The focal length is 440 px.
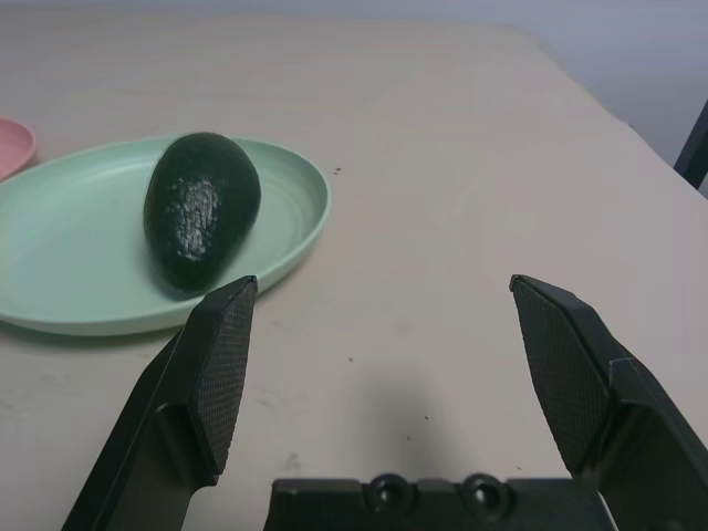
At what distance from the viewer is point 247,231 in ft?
0.769

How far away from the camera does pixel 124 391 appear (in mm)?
187

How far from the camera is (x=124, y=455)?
68 millimetres

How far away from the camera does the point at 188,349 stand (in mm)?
89

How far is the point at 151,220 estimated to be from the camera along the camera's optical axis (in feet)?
0.697

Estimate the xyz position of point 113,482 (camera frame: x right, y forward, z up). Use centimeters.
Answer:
(-3.5, 6.5, -3.3)

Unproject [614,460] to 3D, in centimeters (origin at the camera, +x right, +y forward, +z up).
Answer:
(5.0, 8.1, -3.7)

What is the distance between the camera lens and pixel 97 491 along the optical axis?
63 mm

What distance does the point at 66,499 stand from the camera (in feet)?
0.499

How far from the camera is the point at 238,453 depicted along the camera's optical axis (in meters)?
0.165

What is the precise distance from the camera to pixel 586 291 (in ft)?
0.764
